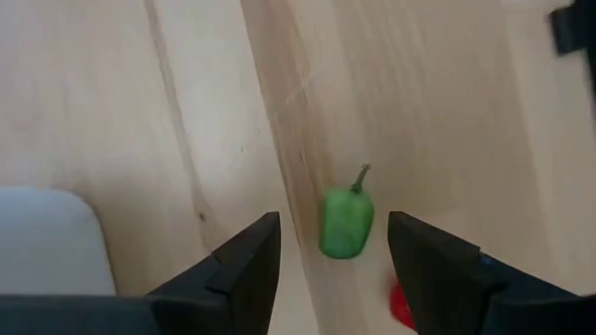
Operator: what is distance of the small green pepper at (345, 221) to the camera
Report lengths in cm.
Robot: around 14.1 centimeters
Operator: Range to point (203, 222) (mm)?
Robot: around 157 millimeters
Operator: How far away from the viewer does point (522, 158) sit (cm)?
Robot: around 16.9 centimeters
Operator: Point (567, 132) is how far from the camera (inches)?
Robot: around 6.7 inches
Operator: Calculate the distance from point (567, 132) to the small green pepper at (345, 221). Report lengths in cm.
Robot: around 13.3 centimeters
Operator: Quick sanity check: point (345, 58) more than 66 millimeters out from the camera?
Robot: yes
